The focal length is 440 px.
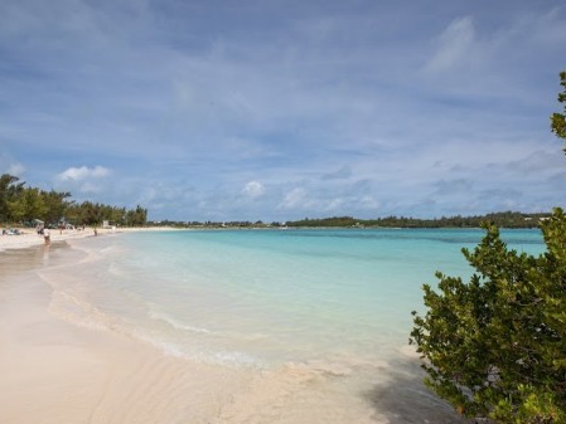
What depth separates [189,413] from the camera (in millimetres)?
6034

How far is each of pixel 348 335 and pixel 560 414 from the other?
7.63 metres

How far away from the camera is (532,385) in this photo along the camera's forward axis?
164 inches

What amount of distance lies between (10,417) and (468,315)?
5.73 metres

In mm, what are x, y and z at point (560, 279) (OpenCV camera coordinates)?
(2365, 584, 3914)

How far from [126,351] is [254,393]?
3.12 metres

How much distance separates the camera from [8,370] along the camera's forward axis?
6985mm

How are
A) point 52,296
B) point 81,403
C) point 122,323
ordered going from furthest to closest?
point 52,296 → point 122,323 → point 81,403

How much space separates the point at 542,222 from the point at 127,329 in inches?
366

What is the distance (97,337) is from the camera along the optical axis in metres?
9.35

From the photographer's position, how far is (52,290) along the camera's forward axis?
1567 cm

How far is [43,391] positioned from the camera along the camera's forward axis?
244 inches

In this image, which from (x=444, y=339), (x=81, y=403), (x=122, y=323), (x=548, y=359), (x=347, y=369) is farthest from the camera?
(x=122, y=323)

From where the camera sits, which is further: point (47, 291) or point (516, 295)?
point (47, 291)

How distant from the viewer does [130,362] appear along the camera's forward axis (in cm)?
789

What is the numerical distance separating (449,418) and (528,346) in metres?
2.71

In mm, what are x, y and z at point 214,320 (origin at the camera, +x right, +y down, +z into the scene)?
(-1956, 3091, 12305)

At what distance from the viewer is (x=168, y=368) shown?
783cm

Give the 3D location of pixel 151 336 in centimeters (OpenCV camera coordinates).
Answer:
(-308, 292, 1001)

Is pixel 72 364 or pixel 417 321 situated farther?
pixel 72 364

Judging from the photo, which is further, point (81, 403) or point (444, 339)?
point (81, 403)

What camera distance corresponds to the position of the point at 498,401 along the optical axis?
423 cm

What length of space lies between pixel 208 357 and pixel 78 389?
2.77m
